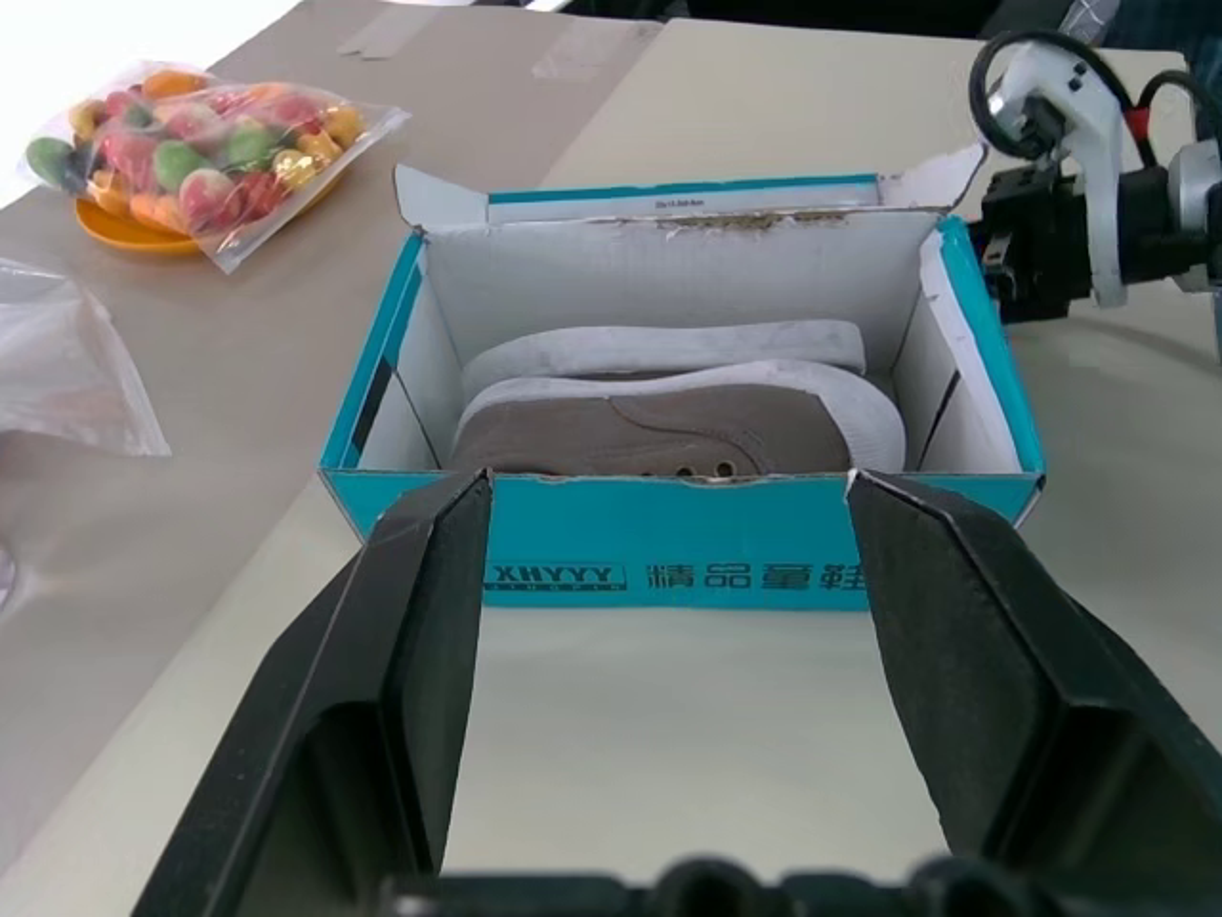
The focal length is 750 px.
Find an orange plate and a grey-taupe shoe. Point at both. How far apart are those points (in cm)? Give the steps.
Orange plate: pixel (125, 234), depth ≈ 46.6 cm
Grey-taupe shoe: pixel (770, 415), depth ≈ 26.0 cm
Offset in the image plane ≈ 38.1 cm
Depth offset = 46.6 - 26.0 = 20.6 cm
Total distance = sqrt(offset in the image plane^2 + depth offset^2) = sqrt(38.1^2 + 20.6^2) = 43.3 cm
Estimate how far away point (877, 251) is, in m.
0.298
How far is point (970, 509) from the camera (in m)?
0.077
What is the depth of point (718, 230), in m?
0.297
